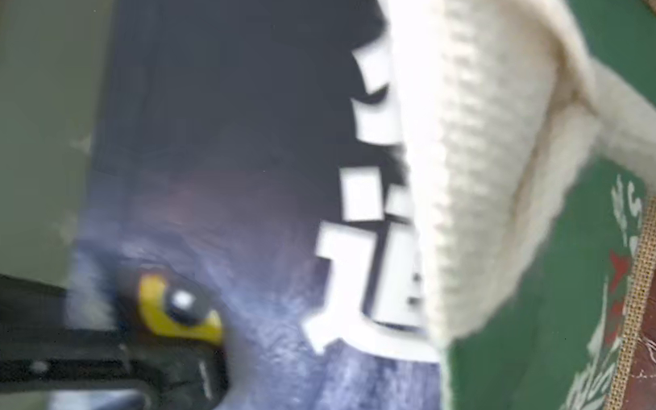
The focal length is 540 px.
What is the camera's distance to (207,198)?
0.431ft

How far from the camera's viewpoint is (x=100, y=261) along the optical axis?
0.139m

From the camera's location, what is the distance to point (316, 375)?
5.20 inches

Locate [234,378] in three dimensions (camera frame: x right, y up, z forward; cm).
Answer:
(-2.1, -3.9, 13.7)

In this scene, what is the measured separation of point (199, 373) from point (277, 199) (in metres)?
0.041

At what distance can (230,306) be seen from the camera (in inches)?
5.31

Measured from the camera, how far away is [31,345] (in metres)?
0.119

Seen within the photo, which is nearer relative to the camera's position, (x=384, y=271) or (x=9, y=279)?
(x=384, y=271)

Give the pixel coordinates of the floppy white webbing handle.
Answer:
(541,133)

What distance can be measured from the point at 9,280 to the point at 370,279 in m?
0.088

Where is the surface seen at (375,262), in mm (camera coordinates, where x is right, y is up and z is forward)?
(12, -12, 126)

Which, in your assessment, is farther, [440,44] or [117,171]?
[117,171]

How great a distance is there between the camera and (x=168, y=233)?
0.442ft

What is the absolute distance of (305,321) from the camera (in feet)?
0.432

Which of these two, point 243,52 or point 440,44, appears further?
point 243,52

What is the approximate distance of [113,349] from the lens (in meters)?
0.124

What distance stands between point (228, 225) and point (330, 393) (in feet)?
0.142

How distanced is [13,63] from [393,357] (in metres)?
0.156
